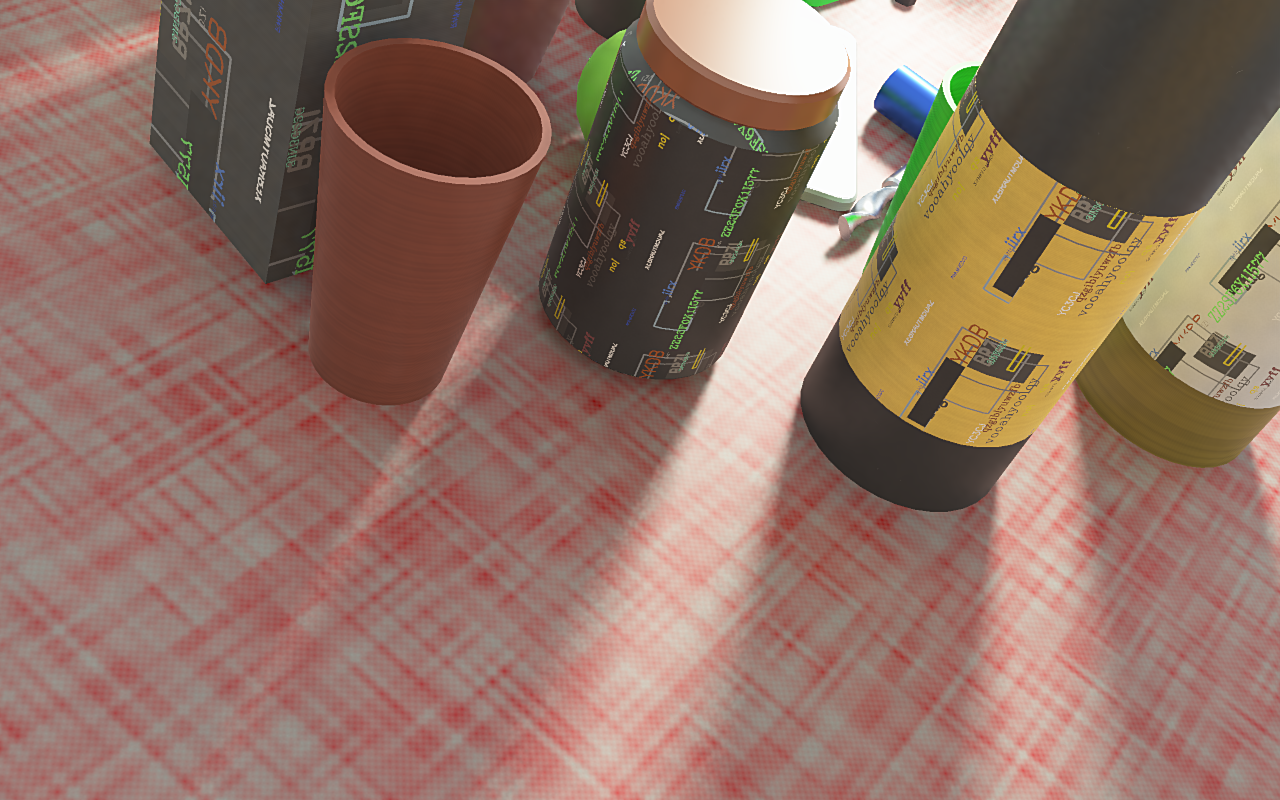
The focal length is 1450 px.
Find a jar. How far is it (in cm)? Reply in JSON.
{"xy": [690, 179], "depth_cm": 49.0}
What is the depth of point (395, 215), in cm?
44.3
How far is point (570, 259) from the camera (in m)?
0.54
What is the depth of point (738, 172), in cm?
48.7
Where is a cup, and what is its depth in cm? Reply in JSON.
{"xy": [407, 221], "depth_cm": 44.4}
